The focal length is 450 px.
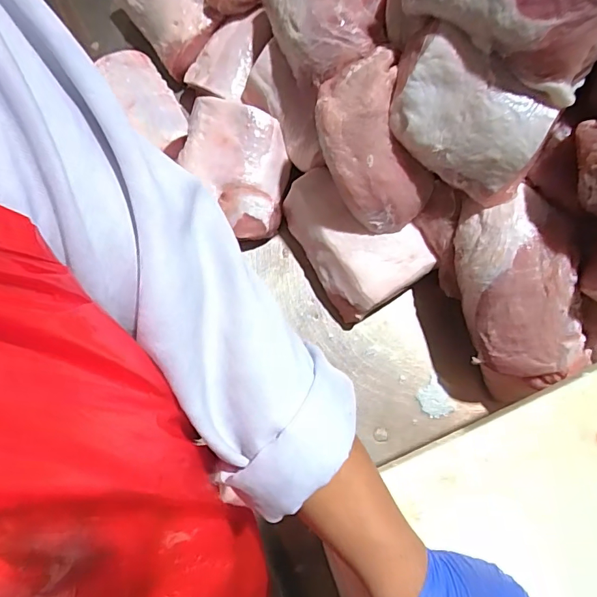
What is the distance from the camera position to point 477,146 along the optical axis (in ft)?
1.450

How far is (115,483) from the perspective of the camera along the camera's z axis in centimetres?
22.2

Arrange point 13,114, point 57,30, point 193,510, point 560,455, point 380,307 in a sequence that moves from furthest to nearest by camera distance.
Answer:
1. point 380,307
2. point 560,455
3. point 193,510
4. point 57,30
5. point 13,114

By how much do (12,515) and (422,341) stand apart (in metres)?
0.484

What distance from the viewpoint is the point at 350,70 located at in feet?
1.563

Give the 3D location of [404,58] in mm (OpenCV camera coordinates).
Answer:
(106, -241, 456)

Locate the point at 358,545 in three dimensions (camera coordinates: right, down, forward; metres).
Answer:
(0.039, 0.159, 0.292)

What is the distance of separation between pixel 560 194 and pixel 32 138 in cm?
48.6

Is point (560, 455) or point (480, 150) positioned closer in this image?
point (560, 455)

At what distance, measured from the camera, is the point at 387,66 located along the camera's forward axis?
0.462 metres

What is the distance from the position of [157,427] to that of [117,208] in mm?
117

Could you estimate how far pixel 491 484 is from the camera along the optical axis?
0.366 m

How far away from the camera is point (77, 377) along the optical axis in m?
0.187

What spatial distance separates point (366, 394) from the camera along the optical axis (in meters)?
0.567

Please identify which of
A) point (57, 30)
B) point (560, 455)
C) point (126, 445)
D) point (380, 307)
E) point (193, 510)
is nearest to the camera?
point (57, 30)

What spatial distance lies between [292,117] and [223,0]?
180 mm

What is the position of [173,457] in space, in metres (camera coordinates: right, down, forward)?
(-0.073, 0.093, 0.266)

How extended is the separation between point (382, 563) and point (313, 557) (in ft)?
0.903

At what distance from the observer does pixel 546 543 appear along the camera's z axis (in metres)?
0.359

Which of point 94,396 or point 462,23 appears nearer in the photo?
point 94,396

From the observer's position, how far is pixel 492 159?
44.0 cm

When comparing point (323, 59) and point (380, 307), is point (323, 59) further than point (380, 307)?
No

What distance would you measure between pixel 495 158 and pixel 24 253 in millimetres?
417
